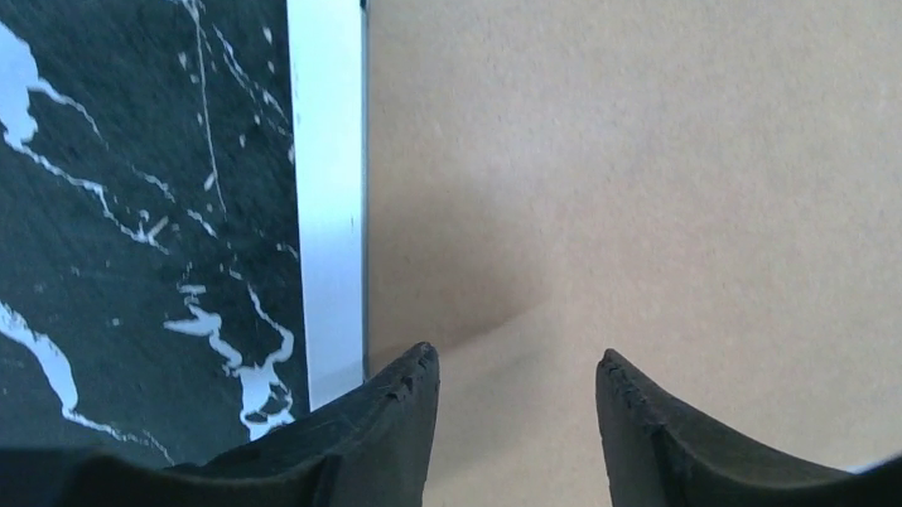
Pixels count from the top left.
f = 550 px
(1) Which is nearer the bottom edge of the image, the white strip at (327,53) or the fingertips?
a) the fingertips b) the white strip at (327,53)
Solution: a
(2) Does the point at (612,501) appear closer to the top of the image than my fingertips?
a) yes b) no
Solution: b
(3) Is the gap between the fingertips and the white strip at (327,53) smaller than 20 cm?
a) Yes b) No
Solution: a
